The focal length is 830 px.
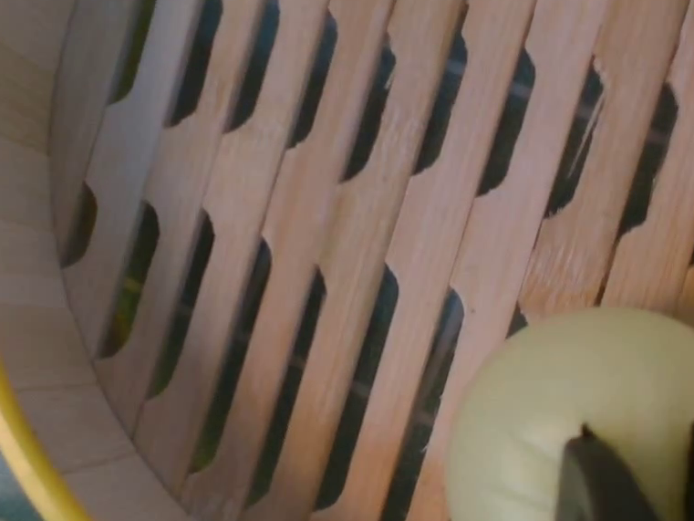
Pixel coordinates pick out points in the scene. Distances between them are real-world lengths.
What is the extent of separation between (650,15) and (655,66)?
1.0 centimetres

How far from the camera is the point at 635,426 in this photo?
11.6 cm

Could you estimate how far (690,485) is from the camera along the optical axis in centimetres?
10.4

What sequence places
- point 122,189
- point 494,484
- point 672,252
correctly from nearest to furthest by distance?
point 494,484 < point 672,252 < point 122,189

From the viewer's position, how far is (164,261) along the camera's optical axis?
0.589 feet

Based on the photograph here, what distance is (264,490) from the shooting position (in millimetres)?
172

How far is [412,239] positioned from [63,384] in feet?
0.25

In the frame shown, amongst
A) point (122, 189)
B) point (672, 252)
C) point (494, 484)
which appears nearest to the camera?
point (494, 484)

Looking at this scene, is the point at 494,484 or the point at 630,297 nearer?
the point at 494,484

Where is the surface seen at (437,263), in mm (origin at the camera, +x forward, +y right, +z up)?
(169, 18, -1)

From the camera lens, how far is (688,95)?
0.540 ft

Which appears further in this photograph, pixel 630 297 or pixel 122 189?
pixel 122 189

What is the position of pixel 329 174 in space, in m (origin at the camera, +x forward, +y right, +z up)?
(0.175, -0.004, 0.018)

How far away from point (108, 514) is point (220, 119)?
8.5 cm

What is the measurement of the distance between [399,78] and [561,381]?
7.9cm

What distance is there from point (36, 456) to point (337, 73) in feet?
0.32

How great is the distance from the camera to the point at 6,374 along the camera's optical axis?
0.475ft

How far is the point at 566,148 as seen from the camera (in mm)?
168

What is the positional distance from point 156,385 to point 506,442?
8.6cm

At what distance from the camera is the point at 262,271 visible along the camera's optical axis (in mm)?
176

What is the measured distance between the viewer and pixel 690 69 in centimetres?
16.5

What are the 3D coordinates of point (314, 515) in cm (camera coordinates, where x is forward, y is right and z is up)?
(16.9, -0.7, -5.3)
